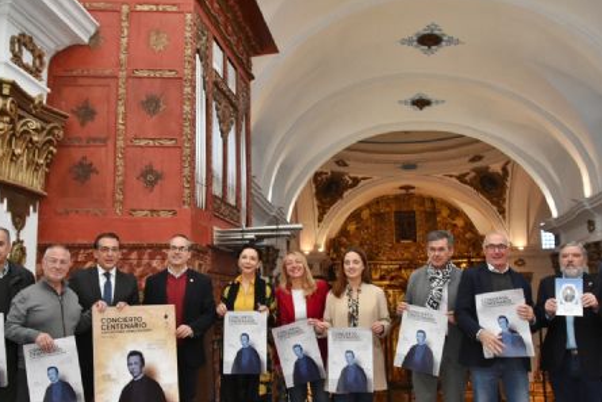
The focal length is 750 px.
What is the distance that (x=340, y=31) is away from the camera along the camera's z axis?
1433cm

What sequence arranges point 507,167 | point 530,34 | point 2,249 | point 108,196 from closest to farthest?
point 2,249 < point 108,196 < point 530,34 < point 507,167

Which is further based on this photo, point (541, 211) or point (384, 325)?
point (541, 211)

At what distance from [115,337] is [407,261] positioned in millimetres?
24247

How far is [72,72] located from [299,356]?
412 cm

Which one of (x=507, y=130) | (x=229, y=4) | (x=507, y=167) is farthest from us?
(x=507, y=167)

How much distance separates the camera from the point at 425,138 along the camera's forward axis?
25.3 meters

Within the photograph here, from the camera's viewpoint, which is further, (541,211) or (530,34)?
(541,211)

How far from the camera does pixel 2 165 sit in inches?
247

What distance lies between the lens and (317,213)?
25.9 meters

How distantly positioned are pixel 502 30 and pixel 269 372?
35.6 ft

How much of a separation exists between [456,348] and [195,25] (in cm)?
428

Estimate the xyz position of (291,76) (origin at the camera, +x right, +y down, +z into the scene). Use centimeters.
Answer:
(-19, -246, 1488)

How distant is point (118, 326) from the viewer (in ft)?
14.8

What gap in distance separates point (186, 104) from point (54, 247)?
322cm

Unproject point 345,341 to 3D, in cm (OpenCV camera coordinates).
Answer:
(29, 92, 494)

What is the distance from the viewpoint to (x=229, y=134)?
8.95 meters

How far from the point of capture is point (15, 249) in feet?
21.4

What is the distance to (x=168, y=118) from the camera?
290 inches

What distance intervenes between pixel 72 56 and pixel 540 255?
68.1ft

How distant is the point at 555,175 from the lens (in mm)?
19288

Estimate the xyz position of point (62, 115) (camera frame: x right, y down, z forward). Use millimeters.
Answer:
(-2285, -818, 7123)

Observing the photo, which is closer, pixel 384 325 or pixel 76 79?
pixel 384 325
